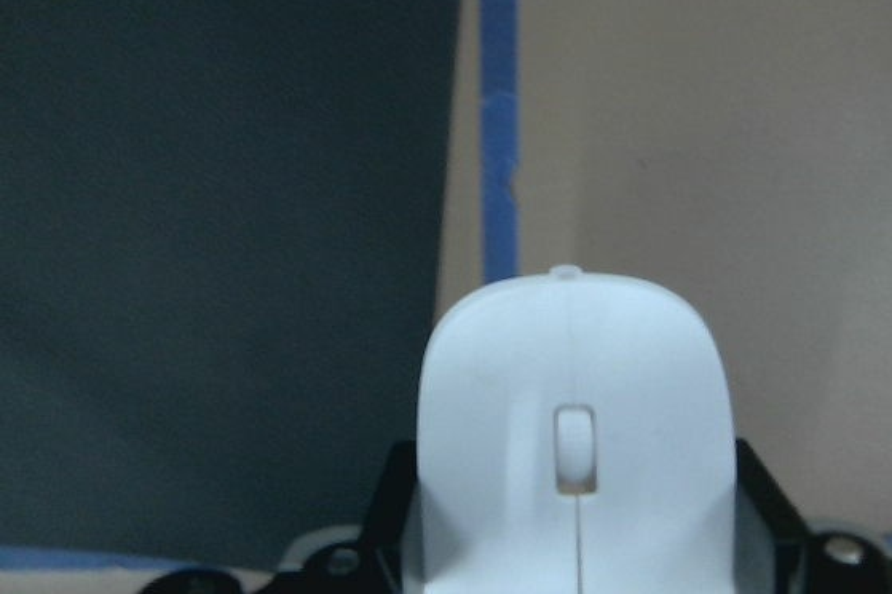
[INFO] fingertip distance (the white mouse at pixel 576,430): 0.03 m
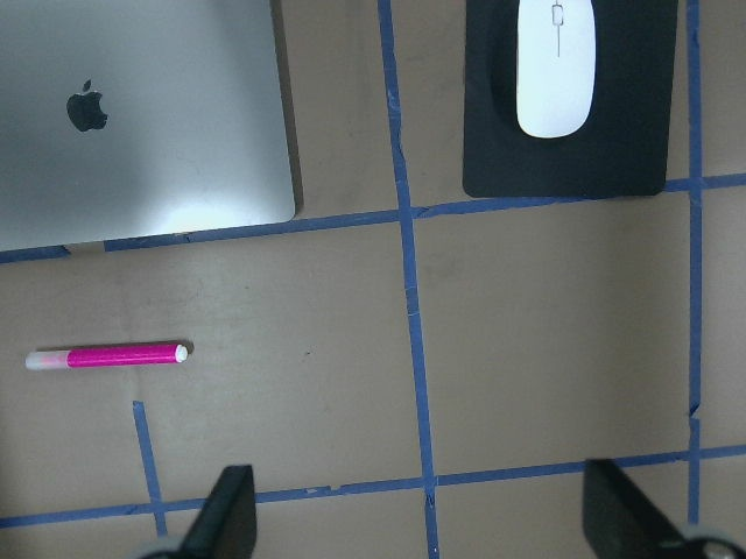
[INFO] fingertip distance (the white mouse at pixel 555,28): 0.37 m
